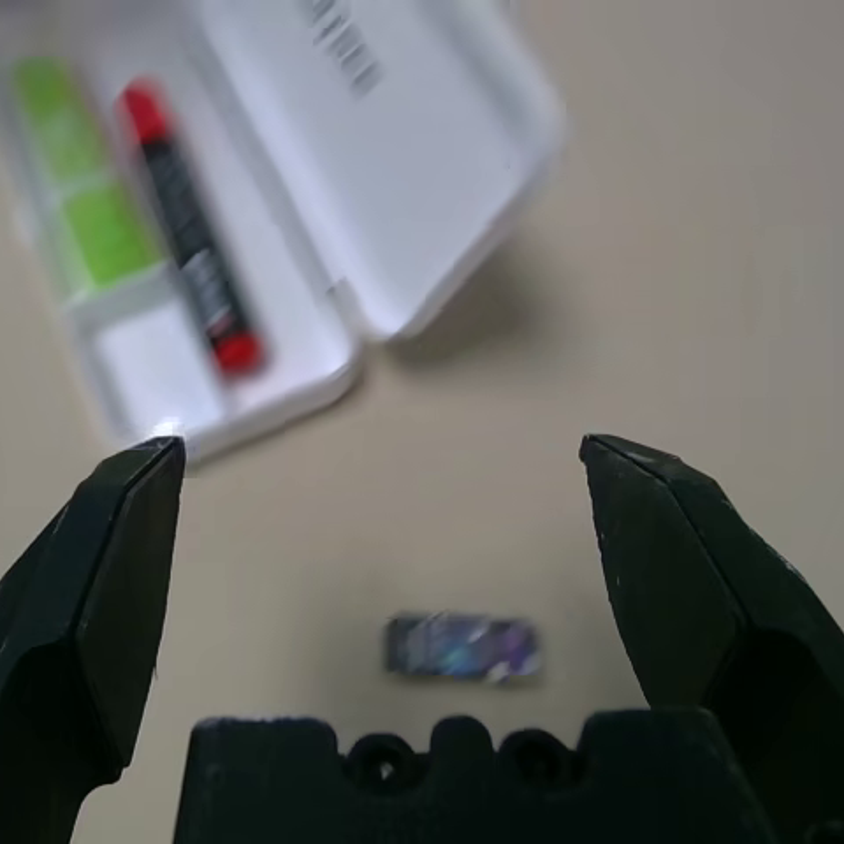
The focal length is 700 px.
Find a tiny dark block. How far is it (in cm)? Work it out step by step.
Location: (466, 644)
Opposite edges: (383, 640), (543, 654)
Apparent span = sqrt((543 - 383)**2 + (654 - 640)**2) = 161 px
True span ~ 4.7 cm
Depth = focal length * true span / apparent span = 700 * 4.7 / 161 = 20.4 cm
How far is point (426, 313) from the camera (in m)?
0.207
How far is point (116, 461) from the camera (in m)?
0.108
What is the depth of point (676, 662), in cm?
8.9
